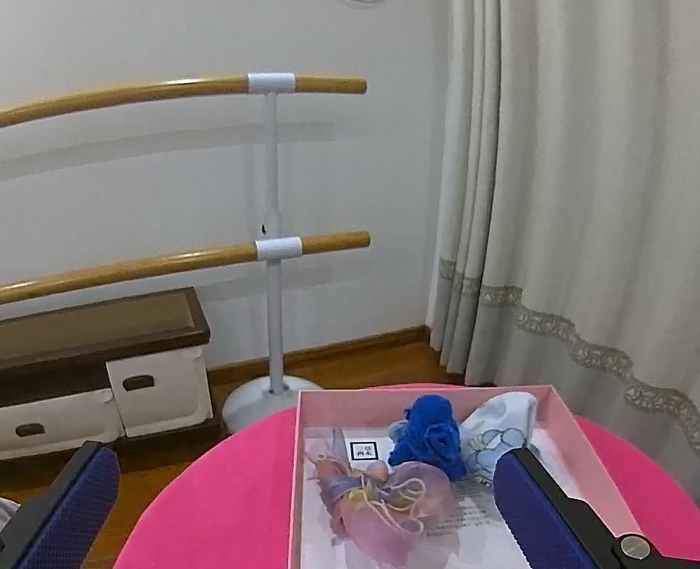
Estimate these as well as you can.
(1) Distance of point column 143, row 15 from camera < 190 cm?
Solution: Yes.
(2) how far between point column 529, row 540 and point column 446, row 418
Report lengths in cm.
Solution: Approximately 31.2 cm.
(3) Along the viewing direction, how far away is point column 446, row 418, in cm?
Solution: The camera is 39.4 cm from point column 446, row 418.
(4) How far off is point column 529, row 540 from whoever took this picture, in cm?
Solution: The depth is 9.1 cm.
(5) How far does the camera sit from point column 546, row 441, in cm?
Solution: 46.1 cm, roughly.
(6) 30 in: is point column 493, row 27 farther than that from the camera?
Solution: Yes.
